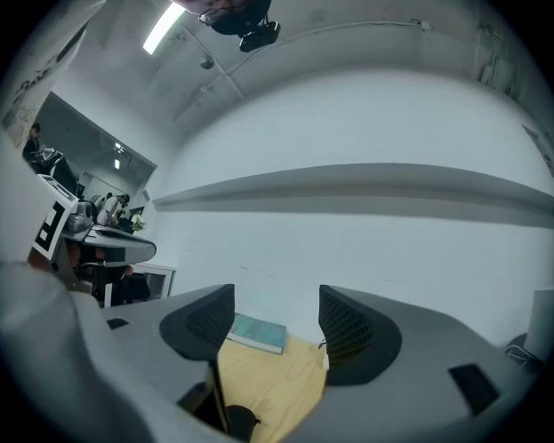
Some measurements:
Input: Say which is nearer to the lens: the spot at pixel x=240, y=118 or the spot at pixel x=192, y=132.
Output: the spot at pixel x=240, y=118
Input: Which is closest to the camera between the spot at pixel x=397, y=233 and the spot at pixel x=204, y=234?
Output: the spot at pixel x=397, y=233
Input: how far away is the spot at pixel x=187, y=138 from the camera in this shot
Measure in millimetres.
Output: about 2177 mm
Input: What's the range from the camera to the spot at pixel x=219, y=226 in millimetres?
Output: about 938 mm
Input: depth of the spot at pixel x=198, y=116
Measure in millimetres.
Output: about 1916 mm
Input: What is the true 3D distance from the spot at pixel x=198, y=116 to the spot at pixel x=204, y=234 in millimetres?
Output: about 2452 mm
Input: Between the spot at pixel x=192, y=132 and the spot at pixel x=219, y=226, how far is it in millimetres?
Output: about 2489 mm
